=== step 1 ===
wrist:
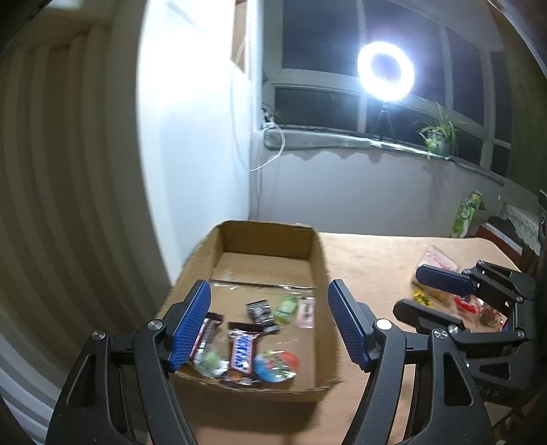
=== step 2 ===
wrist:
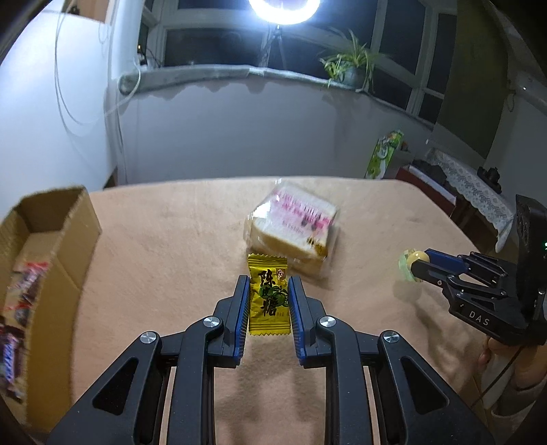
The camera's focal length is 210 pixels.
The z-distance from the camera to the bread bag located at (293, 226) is 206 millimetres.
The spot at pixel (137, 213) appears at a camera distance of 241 millimetres.
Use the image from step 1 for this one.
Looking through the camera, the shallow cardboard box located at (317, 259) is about 304 millimetres away.
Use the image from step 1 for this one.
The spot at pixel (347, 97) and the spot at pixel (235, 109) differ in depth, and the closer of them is the spot at pixel (235, 109).
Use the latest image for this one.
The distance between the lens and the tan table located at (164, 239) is 218 millimetres.
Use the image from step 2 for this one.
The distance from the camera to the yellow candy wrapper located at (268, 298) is 113 millimetres.
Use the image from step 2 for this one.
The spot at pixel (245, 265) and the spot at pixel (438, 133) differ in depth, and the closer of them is the spot at pixel (245, 265).
